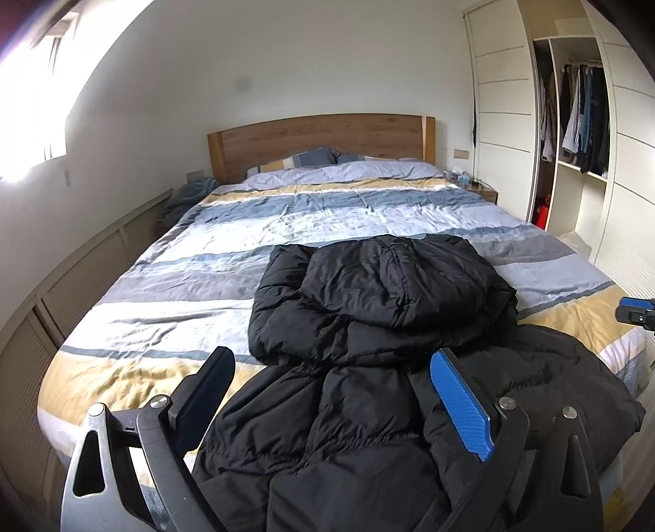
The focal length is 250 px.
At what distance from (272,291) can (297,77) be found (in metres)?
1.918

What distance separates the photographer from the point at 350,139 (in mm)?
1766

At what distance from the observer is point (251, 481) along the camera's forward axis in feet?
0.596

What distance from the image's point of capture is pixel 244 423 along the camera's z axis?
0.831 feet

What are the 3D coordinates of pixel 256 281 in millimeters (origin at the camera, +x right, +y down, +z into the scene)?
(-185, 7, 596)

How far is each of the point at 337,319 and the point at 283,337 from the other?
0.080 metres

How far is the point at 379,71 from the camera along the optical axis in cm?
150.4

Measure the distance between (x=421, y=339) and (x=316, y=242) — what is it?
1.775 ft

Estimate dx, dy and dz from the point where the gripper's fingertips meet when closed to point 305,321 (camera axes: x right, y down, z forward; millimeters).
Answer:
(-38, 25, 218)

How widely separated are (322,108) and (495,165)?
1.531 m

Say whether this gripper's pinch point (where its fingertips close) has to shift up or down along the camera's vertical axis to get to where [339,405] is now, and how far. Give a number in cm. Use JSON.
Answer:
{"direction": "down", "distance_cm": 10.7}

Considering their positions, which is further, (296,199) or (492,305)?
(296,199)

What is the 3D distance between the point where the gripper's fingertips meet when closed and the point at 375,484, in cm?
14.0

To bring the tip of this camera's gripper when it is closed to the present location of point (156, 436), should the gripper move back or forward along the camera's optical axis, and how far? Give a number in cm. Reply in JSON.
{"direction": "back", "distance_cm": 8.2}

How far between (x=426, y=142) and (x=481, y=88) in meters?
0.852

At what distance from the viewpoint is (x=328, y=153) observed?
1.752 m

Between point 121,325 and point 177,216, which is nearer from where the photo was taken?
point 121,325

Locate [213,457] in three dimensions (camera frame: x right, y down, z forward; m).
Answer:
(-0.137, 0.205, 0.212)

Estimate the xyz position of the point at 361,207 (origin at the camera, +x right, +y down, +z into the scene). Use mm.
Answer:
(125, -309, 1057)

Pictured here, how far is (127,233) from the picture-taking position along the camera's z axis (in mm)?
1249

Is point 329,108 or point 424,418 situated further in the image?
point 329,108

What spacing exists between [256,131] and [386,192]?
1.174 m

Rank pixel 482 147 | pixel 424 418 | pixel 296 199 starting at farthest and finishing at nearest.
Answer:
pixel 482 147
pixel 296 199
pixel 424 418

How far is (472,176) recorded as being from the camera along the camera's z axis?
201.9cm

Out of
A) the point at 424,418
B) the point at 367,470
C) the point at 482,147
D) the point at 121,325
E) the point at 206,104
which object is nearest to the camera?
the point at 367,470

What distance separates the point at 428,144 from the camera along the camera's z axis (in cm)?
180.4

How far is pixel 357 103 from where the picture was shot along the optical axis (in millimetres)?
1651
